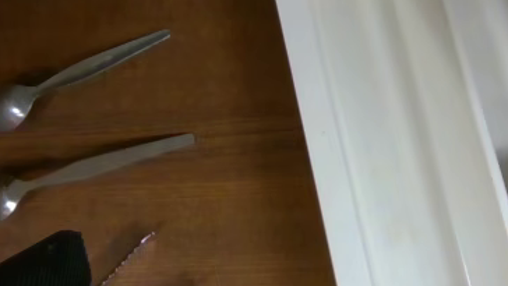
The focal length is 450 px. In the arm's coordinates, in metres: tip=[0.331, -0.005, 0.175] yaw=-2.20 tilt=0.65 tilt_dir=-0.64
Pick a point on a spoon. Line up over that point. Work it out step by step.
Spoon: at (7, 105)
Spot straight below the gripper: (301, 208)
Offset right in the picture ≈ -0.180 m
Offset up in the picture ≈ 0.059 m
Picture right, in the arm's axes = (cos(yaw), sin(yaw)) = (cos(-2.20), sin(-2.20)) = (-0.589, -0.808)
Picture up, in the arm's axes = (-sin(yaw), cos(yaw)) = (0.808, -0.589)
Move = offset right × picture right + offset up × picture up = -0.180 × (-0.589, -0.808) + 0.059 × (0.808, -0.589) = (0.154, 0.111) m
Goal = tip + move = (0.331, -0.005) + (0.154, 0.111) = (0.485, 0.106) m
Length of the move = √(0.154² + 0.111²) = 0.190 m
Lined up already (within 0.02 m)? 0.190 ≥ 0.02, so no
